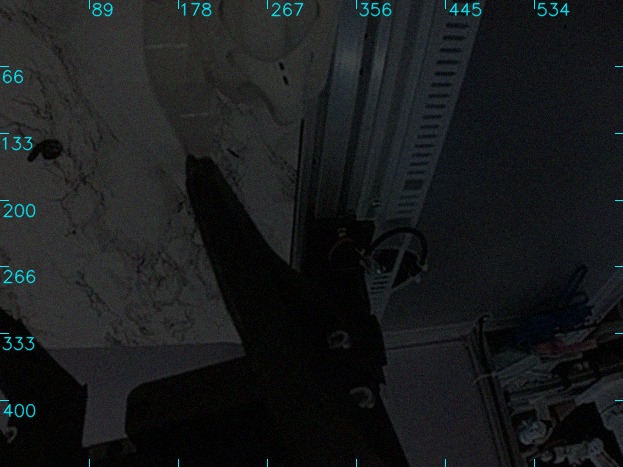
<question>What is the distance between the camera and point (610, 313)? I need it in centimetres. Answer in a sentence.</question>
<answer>It's roughly 121.5 cm from the lens.</answer>
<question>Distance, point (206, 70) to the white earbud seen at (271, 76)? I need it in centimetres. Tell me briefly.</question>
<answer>Around 1.3 cm.</answer>
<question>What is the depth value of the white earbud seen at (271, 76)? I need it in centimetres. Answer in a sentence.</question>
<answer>It's about 9.4 cm away.</answer>
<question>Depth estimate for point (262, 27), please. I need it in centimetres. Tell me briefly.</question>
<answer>Somewhere near 7.9 cm.</answer>
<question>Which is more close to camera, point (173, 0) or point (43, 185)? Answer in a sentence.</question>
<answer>The closer one is point (173, 0).</answer>
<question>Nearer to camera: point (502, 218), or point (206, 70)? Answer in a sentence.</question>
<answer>Point (206, 70) is closer.</answer>
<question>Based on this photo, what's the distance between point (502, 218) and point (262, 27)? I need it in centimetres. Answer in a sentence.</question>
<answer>The distance is about 52.2 cm.</answer>
